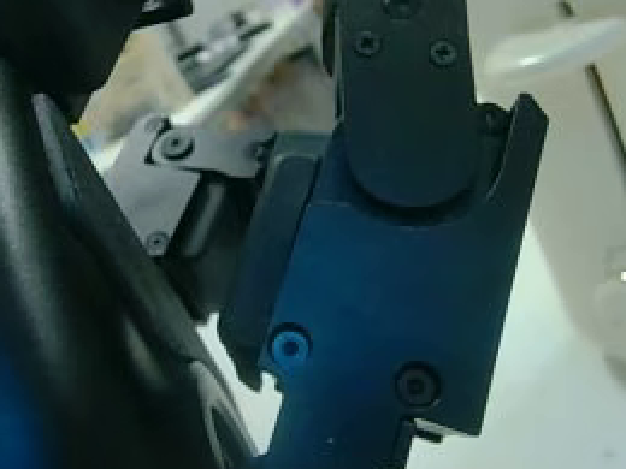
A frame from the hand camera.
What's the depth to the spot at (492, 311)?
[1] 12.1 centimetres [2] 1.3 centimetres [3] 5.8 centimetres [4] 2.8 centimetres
[3] 5.8 centimetres
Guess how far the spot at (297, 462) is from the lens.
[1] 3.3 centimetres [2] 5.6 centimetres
[2] 5.6 centimetres
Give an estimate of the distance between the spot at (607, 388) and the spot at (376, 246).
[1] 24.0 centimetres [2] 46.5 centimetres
[1] 24.0 centimetres
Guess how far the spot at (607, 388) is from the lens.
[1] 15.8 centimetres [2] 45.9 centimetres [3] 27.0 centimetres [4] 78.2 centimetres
[3] 27.0 centimetres
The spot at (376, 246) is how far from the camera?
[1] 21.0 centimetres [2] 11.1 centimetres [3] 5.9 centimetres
[3] 5.9 centimetres
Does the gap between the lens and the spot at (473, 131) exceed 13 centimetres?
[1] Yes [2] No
[2] No
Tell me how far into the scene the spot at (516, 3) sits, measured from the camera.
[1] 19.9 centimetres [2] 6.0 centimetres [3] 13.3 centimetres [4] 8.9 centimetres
[1] 19.9 centimetres
